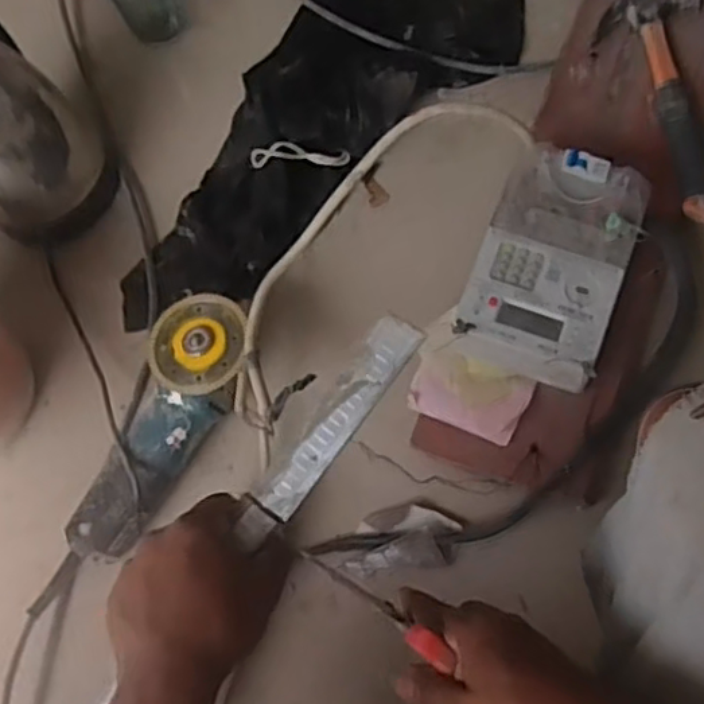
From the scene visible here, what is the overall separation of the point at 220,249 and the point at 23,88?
246 millimetres

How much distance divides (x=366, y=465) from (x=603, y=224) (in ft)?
1.04

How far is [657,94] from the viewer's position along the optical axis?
0.81 m

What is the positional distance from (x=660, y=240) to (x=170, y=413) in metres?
0.52

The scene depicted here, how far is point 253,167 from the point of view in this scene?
0.91 m

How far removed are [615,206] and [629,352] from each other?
5.80 inches

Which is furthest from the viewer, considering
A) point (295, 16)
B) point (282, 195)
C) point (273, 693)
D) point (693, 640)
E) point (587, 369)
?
point (295, 16)

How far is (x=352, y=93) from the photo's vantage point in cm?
88.4

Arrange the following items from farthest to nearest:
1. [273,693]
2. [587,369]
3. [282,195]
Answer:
[282,195], [273,693], [587,369]

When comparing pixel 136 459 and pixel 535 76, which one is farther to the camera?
pixel 535 76

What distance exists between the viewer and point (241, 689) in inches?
29.47

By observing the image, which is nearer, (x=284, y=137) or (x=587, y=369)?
(x=587, y=369)

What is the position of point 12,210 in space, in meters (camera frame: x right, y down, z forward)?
(-0.350, -0.148, 0.903)

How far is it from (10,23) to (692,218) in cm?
82.9

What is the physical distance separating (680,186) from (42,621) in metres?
0.74

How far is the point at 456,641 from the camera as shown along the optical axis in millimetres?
442

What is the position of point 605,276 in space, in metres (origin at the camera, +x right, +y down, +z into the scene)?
(0.227, -0.067, 0.682)

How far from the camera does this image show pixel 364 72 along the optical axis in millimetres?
880

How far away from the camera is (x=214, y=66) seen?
102.5 centimetres

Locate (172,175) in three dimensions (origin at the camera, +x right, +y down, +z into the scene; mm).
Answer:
(-210, -214, 1010)

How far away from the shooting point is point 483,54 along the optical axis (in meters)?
0.93

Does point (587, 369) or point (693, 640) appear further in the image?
point (587, 369)

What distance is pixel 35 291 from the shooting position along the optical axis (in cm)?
93.0
